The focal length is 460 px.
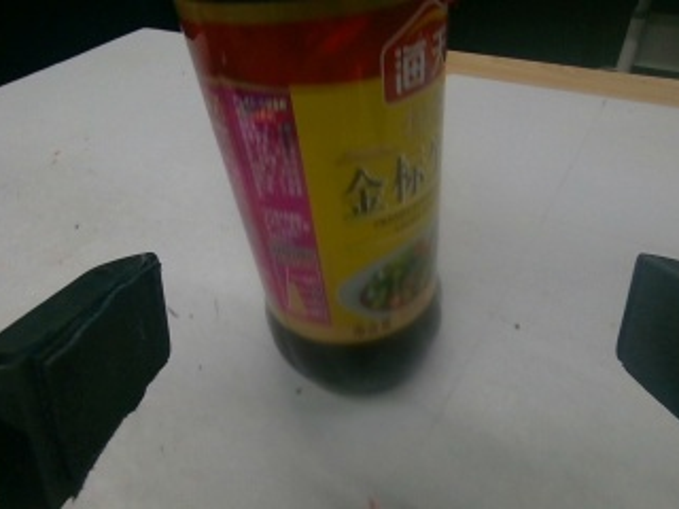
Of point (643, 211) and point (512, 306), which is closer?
point (512, 306)

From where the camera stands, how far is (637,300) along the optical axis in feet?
0.268

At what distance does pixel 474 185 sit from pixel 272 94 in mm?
182

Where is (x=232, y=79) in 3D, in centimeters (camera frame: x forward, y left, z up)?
(10.0, 2.3, 3.8)

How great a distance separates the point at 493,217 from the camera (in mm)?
234

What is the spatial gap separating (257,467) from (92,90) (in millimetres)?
404

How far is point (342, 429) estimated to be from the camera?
15.9cm

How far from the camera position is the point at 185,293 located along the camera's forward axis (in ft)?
0.712

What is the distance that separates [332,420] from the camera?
0.531 ft

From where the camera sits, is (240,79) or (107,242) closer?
(240,79)

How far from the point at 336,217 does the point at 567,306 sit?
4.80 inches

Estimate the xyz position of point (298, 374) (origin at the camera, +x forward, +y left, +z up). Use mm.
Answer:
(177, 16, -46)

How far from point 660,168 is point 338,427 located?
22.8cm

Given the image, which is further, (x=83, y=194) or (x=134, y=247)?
(x=83, y=194)

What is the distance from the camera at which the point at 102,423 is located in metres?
0.068

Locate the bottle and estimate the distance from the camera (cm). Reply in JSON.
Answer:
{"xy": [346, 200], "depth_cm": 11.3}

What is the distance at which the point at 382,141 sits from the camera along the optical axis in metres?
0.106

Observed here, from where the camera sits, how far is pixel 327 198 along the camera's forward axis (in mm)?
113
